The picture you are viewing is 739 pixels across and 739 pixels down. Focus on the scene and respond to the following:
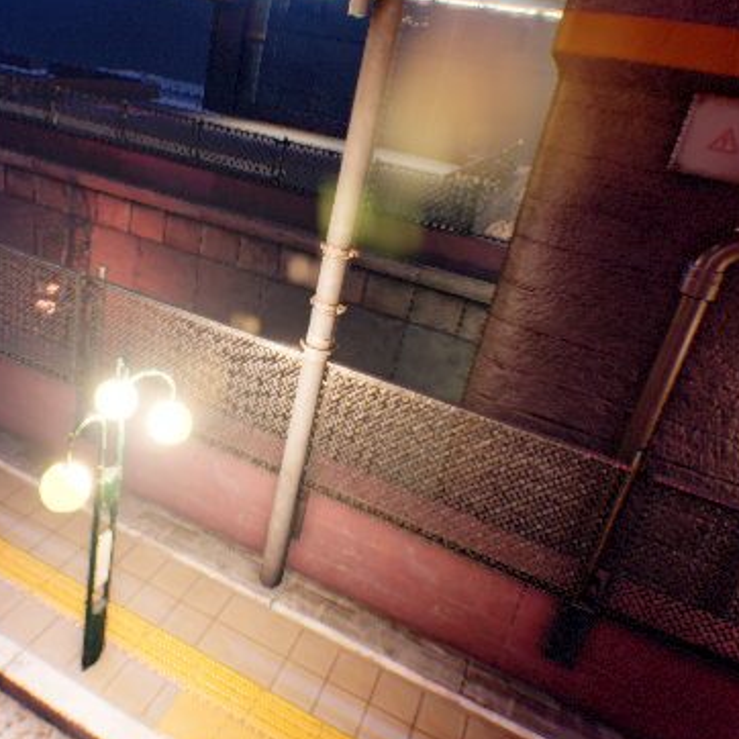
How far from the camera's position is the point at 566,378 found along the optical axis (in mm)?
6367

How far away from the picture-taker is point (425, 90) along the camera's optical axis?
4501 cm

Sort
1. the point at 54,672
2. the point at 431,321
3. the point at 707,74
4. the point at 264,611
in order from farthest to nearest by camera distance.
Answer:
the point at 431,321 > the point at 264,611 > the point at 707,74 > the point at 54,672

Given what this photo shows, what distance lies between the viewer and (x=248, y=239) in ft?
55.1

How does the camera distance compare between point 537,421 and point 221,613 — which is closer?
point 221,613

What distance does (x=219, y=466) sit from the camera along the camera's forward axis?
6.06 metres

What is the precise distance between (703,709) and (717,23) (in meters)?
4.99

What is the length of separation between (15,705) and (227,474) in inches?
93.3

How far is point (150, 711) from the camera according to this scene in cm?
469

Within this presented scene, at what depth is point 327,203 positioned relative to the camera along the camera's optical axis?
16.0 metres

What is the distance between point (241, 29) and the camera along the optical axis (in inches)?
1420

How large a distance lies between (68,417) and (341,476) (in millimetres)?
2931

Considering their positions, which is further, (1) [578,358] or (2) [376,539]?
(1) [578,358]

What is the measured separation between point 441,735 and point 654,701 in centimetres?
161

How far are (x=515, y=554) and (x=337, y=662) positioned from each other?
1.66m

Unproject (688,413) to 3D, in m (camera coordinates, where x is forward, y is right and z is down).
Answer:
(6.17, 2.67, 0.33)

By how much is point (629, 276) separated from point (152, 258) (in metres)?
15.0

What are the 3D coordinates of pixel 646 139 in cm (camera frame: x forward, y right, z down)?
(547, 217, -187)

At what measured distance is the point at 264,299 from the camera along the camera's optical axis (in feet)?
56.9

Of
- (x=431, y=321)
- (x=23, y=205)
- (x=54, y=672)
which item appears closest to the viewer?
(x=54, y=672)

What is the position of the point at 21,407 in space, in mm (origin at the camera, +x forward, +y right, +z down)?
(6654, -3782, 404)

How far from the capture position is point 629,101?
539 cm

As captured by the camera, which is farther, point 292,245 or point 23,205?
point 23,205
